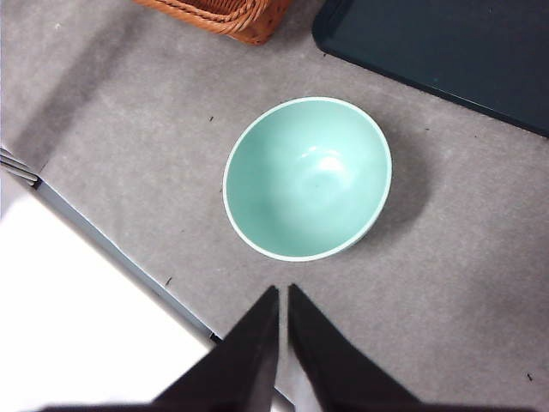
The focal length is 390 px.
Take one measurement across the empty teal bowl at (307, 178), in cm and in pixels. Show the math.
Physical size: about 12.1 cm
Edges: (223, 179), (390, 179)
Size in pixels = 390 - 223 = 167 px
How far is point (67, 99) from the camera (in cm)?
45.5
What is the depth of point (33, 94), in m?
0.479
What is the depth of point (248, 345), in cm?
8.4
